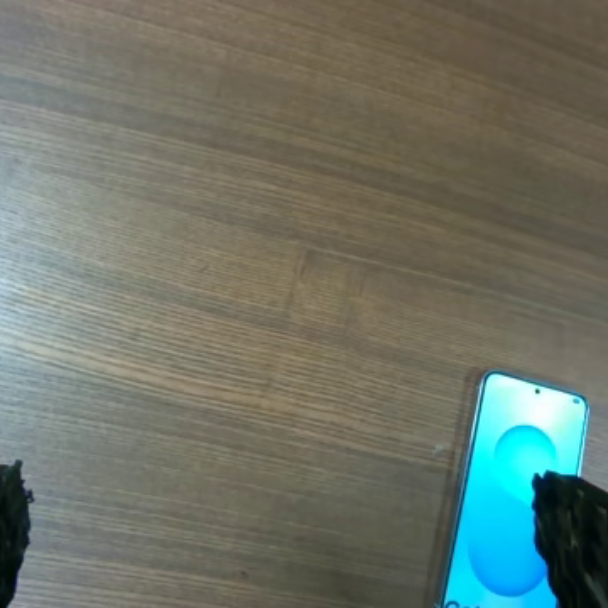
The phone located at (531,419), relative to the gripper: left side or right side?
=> Right
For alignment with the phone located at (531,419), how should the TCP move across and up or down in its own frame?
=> 5.5in right, 5.1in down
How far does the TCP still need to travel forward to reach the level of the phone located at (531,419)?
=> 7.4in
